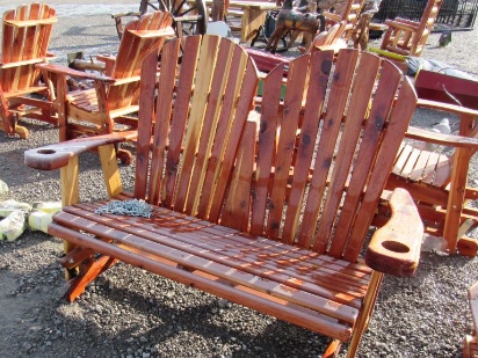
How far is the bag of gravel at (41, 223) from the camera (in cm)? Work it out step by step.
Endpoints: (27, 220), (52, 220)
Physical size ≈ 16.6 cm
Size in the image = 52 − 27 = 25 px
Focal length ≈ 480 px
Distance from the camera = focal length × physical size / size in the image = 480 × 16.6 / 25 = 318.7 cm
